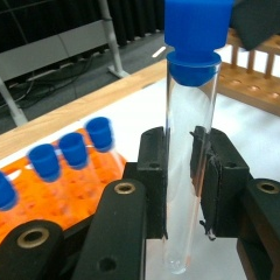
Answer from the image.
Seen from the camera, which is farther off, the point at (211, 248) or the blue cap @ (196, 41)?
point at (211, 248)

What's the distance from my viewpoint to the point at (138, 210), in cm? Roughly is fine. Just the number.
6

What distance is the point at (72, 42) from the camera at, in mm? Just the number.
1649

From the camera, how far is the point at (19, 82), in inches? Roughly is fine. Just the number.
78

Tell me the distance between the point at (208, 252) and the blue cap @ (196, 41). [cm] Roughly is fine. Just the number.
19

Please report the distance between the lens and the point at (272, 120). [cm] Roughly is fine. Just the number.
31

